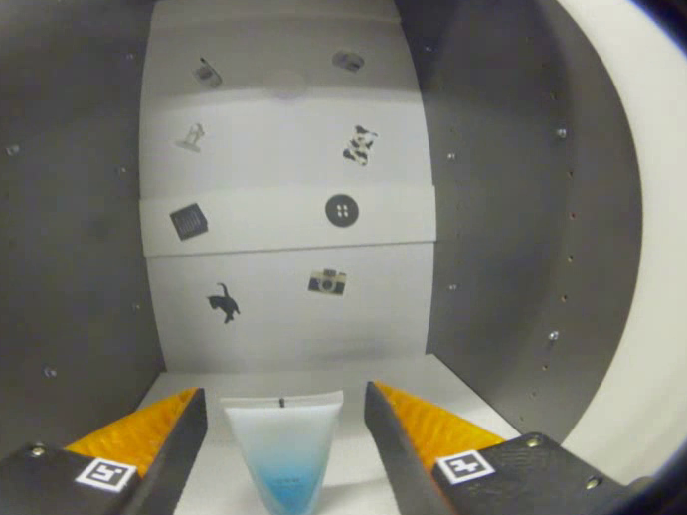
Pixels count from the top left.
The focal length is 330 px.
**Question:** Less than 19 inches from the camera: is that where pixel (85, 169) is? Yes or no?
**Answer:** Yes

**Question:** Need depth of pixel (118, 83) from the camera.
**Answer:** Estimated at 9.1 inches.

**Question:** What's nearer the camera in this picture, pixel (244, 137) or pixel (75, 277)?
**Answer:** Pixel (75, 277), I think.

